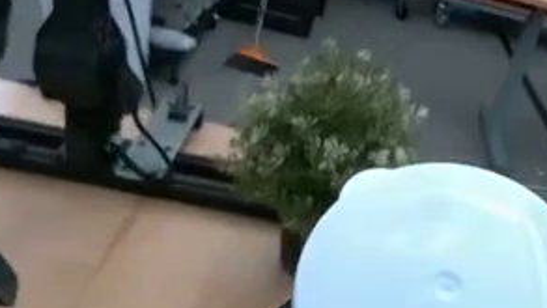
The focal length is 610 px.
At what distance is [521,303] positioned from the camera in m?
0.071

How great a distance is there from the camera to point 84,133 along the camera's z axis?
25.92 inches

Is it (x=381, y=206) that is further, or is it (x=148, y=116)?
(x=148, y=116)

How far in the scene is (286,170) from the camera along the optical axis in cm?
49.2

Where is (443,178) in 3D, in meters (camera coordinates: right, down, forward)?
(0.024, 0.003, 0.084)

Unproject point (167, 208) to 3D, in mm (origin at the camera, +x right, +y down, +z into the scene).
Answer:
(-110, 59, 666)

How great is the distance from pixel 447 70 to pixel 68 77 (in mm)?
3292

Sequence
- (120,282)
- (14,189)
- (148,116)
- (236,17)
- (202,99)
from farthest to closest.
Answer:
(236,17), (202,99), (148,116), (14,189), (120,282)

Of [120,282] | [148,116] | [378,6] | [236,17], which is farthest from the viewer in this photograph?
[378,6]

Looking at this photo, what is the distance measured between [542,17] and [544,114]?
0.858 m

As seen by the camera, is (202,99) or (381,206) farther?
(202,99)

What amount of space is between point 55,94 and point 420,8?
4.313 m

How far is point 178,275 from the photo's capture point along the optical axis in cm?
57.6

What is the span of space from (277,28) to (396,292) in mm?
3754

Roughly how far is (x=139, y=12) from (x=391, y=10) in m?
2.439

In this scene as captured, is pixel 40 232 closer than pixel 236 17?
Yes

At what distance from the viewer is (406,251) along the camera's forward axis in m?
0.078

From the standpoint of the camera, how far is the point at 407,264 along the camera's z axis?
0.252 ft

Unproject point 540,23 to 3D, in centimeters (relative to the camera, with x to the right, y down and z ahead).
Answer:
(119.9, -59.0, 263.3)

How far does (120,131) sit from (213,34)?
2.912 m

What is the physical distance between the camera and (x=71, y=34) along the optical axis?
0.596m

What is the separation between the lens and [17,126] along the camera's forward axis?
724 mm

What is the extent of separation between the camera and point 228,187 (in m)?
0.684
